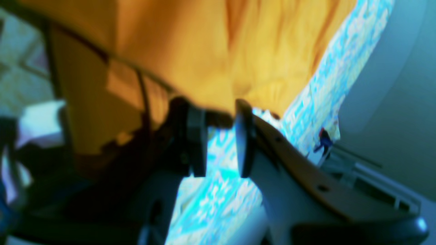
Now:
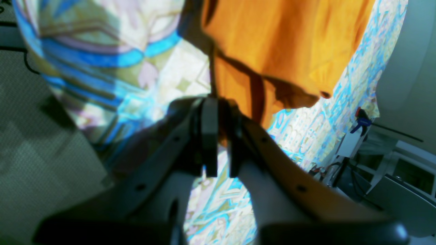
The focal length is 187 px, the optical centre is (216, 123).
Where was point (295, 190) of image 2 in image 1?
on the gripper
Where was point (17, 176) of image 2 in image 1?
out of view
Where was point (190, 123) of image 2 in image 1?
on the gripper
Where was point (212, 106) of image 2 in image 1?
moved
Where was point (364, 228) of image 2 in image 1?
on the gripper
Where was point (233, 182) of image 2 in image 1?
hidden
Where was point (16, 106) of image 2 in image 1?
out of view
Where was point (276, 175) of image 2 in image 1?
on the gripper
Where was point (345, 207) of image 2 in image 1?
on the gripper
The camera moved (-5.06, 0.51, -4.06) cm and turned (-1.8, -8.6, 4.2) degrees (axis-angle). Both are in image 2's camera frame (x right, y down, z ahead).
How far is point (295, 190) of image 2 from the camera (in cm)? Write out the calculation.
Match in image 1: it moves with the camera, so can't triangulate
Depth by eye ≈ 5.7 cm
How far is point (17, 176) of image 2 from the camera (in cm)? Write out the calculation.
Match in image 1: out of view, so can't triangulate
Depth by eye ≈ 67.6 cm
